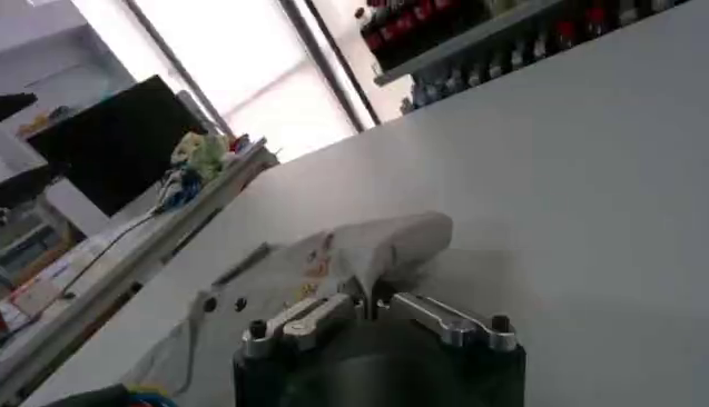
Q1. What's the range from the camera to point (95, 22)?
A1. 293.8 centimeters

Q2. Can you tell how far point (671, 369) is from the camera?
A2. 13.7 centimeters

Q3. How far does the camera sit from point (29, 249)?
A3. 247.7 centimeters

Q4. Seen from the camera, which is farther off, point (633, 314) or point (57, 380)?
A4. Point (57, 380)

Q5. Please report how much more distance separates the camera from point (191, 95) than from point (692, 160).
A5. 278.3 centimeters

